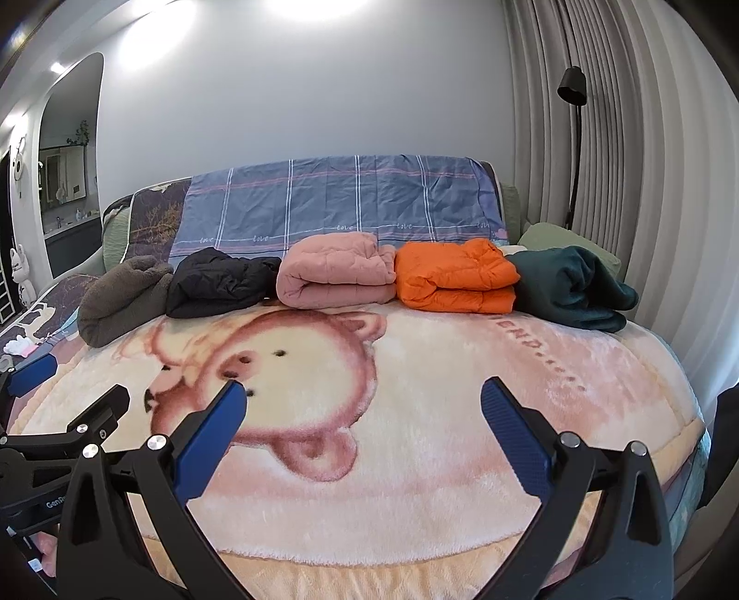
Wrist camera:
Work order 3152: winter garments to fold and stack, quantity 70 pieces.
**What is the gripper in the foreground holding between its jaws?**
The gripper is not holding anything; its jaws are open and empty.

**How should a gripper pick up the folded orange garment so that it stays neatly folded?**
Grip all of its folded layers together with gentle pressure and lift it slowly while keeping it level.

**What's the range from the camera to the pig-print blanket at (416, 462)? Write numbers in words.**
Eight inches.

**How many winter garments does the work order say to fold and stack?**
The work order calls for 70 pieces.

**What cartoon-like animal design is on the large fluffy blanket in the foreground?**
A bear's face

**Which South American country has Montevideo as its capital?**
Montevideo is the capital of Uruguay.

